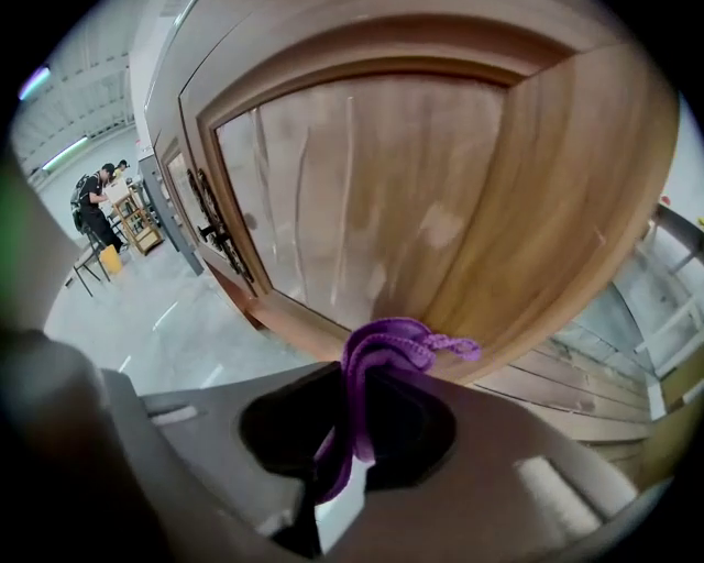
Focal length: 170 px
Can you tell how far the surface at (356,338) is from the camera?
10.6 cm
Which is nearer in depth, the surface at (218,278) or the surface at (275,371)?
the surface at (218,278)
What's the distance from my viewpoint to the surface at (310,349)?
47.6 cm
How far is the surface at (275,371) to the surface at (356,338)?
59.8 cm
